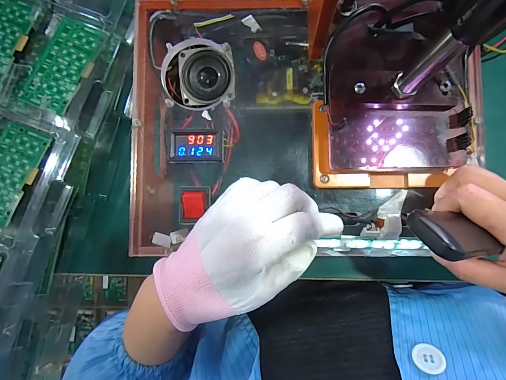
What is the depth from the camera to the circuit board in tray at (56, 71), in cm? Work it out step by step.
Edges: (88, 22), (37, 107)
Physical span across the line of sight ≈ 9.7 cm
Apparent span = √((88 − 37)² + (107 − 22)²) = 99 px
Focal length ≈ 280 px
Distance from the camera = focal length × physical span / apparent span = 280 × 9.7 / 99 = 27.4 cm
